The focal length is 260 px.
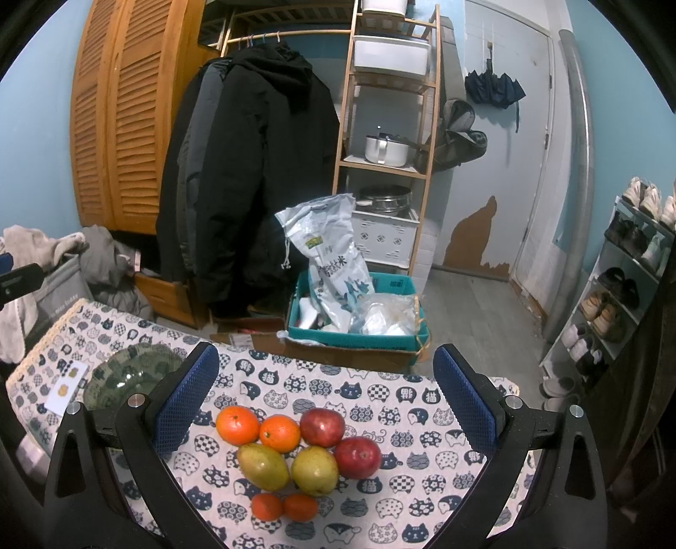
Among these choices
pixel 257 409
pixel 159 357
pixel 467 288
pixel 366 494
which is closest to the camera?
pixel 366 494

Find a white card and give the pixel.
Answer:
[65, 390]

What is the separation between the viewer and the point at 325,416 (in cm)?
33.6

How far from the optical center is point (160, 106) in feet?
1.86

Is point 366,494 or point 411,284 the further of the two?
point 411,284

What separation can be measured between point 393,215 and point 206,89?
73.4cm

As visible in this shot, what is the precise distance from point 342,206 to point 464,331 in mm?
943

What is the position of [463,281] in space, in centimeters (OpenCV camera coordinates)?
(92.7, 5.8, 159.5)

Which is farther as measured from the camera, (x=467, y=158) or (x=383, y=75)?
(x=467, y=158)

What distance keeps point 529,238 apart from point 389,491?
6.011 ft

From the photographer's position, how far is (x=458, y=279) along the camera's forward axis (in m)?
1.61

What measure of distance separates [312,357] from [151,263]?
2.934 ft

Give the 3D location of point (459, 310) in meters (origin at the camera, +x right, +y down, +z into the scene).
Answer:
(0.747, 0.209, 1.320)

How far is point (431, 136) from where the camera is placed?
68.9 centimetres

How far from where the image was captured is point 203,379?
90mm

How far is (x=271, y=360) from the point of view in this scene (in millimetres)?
476

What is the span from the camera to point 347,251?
738mm

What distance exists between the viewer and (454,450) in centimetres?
33.4
